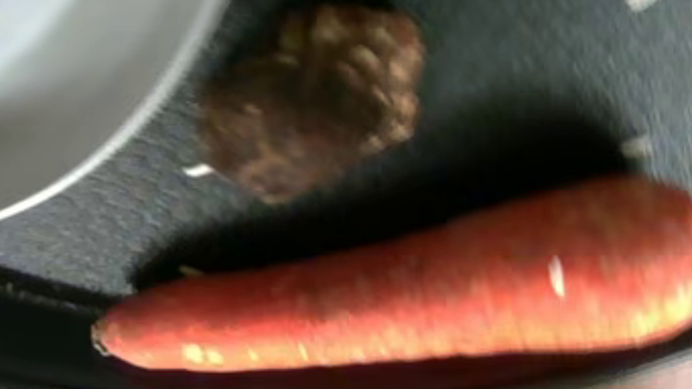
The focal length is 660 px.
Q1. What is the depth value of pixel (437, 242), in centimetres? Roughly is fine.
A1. 13 centimetres.

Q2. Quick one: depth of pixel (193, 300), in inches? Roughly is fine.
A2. 6 inches.

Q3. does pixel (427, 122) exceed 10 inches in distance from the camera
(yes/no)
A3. No.

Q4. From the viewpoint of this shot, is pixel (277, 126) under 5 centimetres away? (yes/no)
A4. No.

